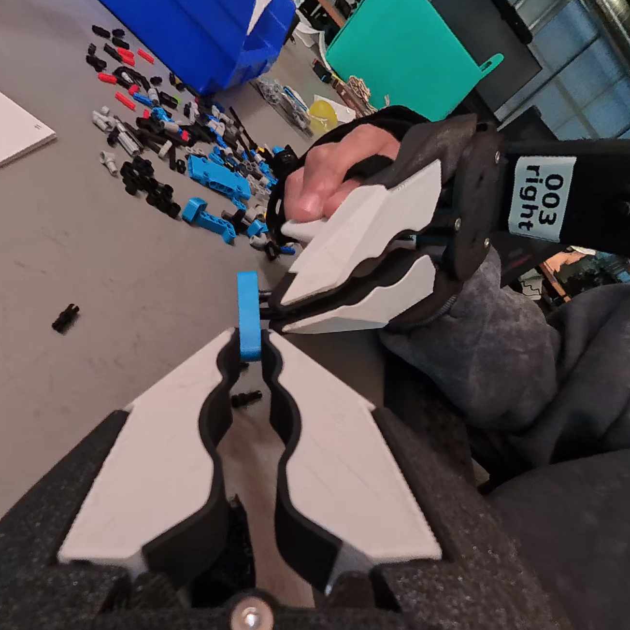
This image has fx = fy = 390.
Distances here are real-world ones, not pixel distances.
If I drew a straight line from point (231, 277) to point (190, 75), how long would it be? They're about 267 mm apart.
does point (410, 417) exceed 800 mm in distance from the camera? nope
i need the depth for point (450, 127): 191 mm, roughly.
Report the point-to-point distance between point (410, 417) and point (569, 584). Just about 148 mm.
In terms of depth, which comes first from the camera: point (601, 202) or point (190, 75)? That's point (601, 202).
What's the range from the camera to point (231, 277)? Maybe 287 mm.
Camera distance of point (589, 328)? Close to 396 mm.
